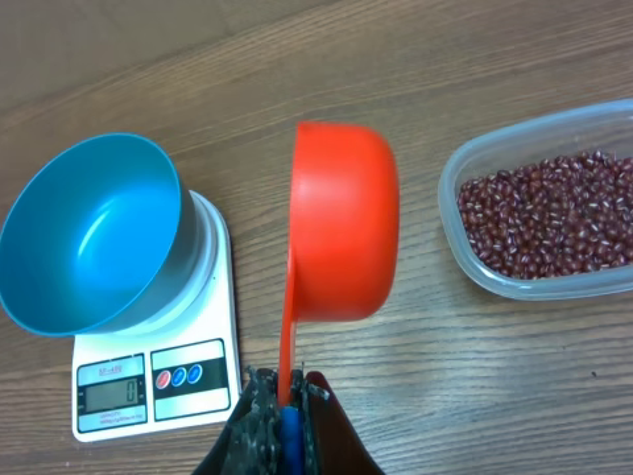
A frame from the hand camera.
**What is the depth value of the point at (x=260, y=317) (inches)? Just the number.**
14.4

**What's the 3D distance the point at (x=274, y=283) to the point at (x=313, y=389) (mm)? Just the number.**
299

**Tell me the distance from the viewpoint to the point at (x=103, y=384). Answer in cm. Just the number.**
35.6

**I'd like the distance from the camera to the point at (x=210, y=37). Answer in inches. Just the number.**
20.6

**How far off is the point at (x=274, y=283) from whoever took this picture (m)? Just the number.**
0.377

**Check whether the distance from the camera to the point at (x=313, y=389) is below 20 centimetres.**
Yep.

